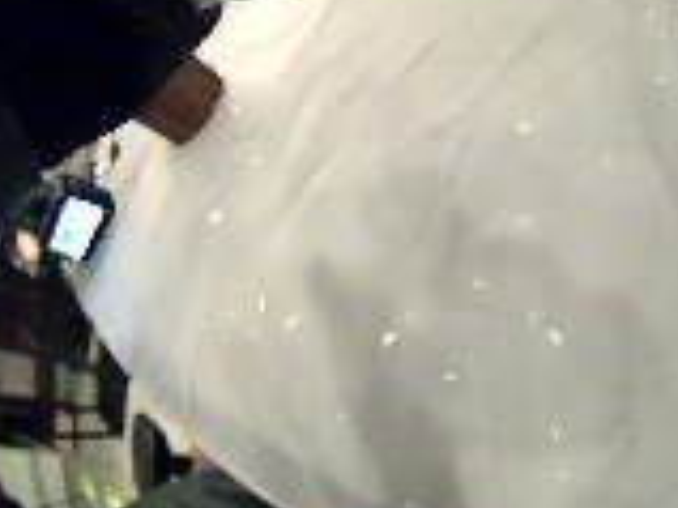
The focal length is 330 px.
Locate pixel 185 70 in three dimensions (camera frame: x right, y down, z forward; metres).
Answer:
(-0.198, -0.219, 0.352)

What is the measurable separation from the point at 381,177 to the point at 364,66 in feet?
0.438

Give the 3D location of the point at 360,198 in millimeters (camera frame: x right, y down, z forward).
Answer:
(18, -47, 278)

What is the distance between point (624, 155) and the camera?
0.632 feet

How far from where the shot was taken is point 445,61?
0.266 m

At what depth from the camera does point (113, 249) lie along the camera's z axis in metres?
0.435

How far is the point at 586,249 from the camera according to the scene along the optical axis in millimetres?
199

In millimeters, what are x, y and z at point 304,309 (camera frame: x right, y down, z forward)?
(-29, 47, 278)

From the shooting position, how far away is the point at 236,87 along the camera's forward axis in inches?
15.37

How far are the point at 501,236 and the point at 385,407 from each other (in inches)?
6.04

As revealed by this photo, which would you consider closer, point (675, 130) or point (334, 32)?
point (675, 130)

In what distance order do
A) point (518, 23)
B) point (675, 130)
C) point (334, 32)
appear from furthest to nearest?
point (334, 32) → point (518, 23) → point (675, 130)

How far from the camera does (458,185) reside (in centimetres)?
24.5

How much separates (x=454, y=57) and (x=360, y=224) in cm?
18.4

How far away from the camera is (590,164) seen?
8.02 inches

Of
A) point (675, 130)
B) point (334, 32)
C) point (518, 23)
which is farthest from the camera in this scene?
point (334, 32)

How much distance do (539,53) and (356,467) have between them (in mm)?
388

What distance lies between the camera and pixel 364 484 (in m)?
0.232

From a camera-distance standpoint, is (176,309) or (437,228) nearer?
(437,228)

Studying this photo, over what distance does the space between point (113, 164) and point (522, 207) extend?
2.007 feet

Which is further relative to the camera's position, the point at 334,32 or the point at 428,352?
the point at 334,32

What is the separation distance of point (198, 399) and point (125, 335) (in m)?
0.150

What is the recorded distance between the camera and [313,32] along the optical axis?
1.157 feet
